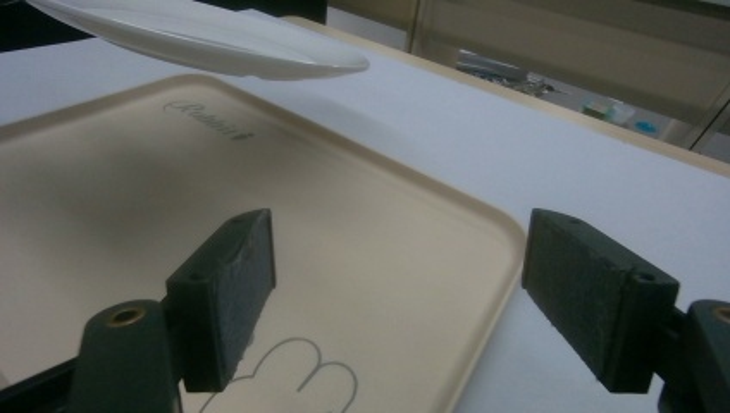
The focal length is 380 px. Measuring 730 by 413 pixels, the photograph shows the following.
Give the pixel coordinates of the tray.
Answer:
(112,181)

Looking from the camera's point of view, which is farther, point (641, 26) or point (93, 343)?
point (641, 26)

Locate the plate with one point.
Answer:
(197, 40)

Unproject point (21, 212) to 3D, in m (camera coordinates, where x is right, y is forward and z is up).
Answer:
(-0.220, 0.239, -0.004)

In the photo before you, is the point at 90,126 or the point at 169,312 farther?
the point at 90,126

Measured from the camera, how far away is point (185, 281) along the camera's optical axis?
0.065 m

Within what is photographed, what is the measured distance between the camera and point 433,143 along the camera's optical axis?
1.178ft

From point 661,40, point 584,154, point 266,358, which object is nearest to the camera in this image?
point 266,358

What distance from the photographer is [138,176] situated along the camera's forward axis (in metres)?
0.276

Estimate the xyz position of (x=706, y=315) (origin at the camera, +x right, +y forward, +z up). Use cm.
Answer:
(5.6, 6.1, -1.8)

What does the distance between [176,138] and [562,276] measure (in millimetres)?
318

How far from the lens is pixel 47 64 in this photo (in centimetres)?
39.8

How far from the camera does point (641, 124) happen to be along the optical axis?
6.419 ft

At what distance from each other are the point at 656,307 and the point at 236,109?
1.200 feet

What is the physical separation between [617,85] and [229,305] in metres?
1.682

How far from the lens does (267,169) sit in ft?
0.977

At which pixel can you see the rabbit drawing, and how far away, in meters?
[288, 382], 0.176 meters

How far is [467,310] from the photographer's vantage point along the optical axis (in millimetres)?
217

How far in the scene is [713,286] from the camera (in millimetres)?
256
